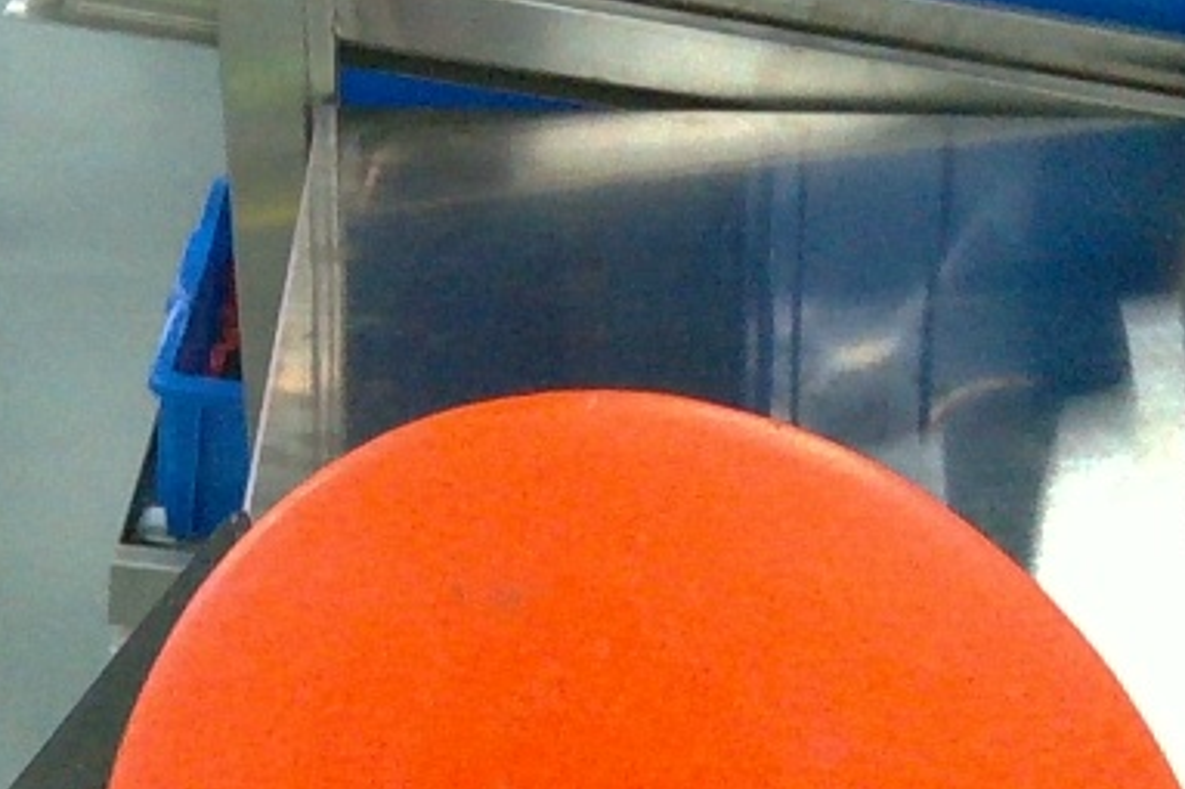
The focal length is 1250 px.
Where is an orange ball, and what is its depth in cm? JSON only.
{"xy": [592, 694], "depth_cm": 6.3}
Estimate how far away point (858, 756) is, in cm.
6.1
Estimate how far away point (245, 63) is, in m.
0.70
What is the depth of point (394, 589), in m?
0.07
